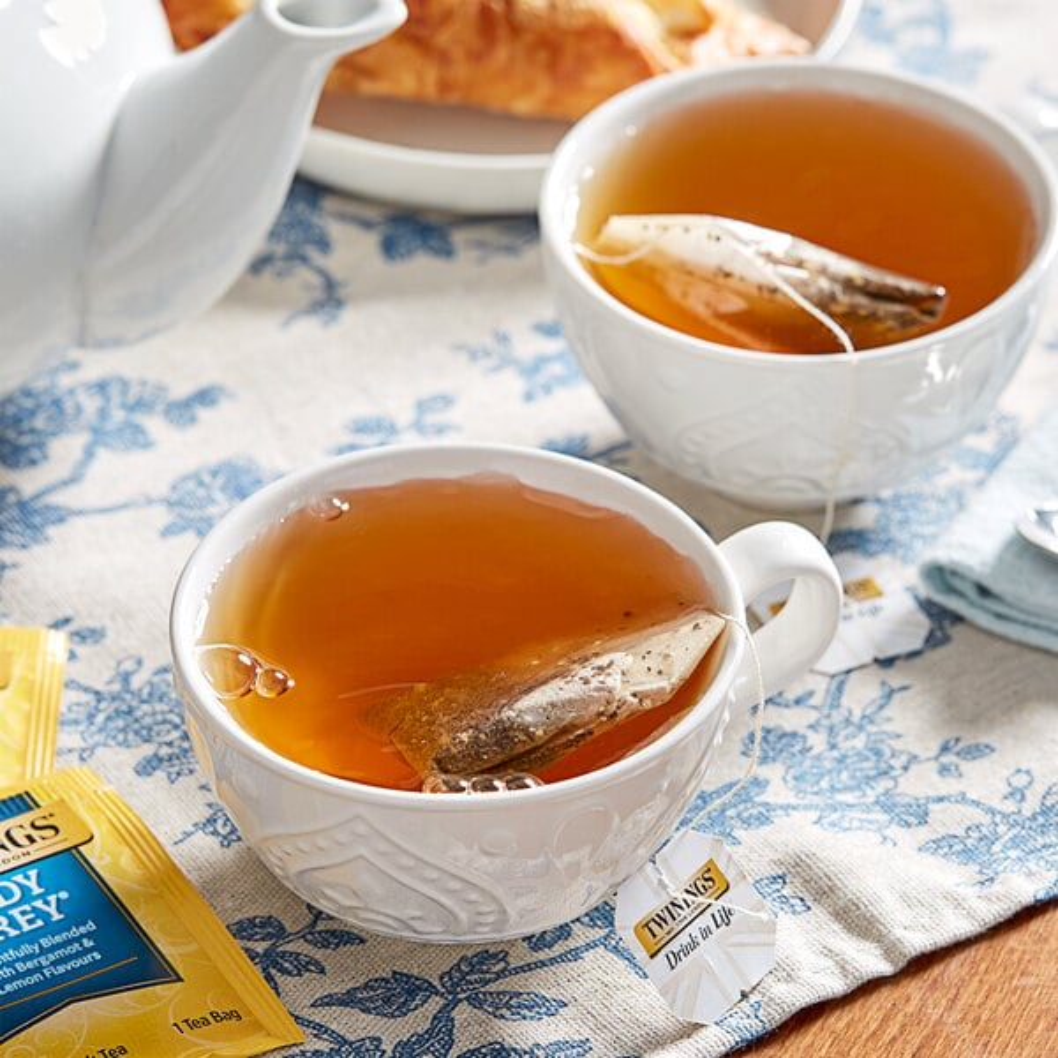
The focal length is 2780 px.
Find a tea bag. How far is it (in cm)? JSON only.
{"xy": [766, 277], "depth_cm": 56.7}
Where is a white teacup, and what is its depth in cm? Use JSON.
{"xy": [494, 831], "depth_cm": 45.3}
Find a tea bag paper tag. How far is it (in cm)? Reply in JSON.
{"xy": [697, 926], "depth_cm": 48.3}
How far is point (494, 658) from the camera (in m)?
0.499
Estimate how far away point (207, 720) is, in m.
0.466
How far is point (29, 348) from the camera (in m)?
0.562
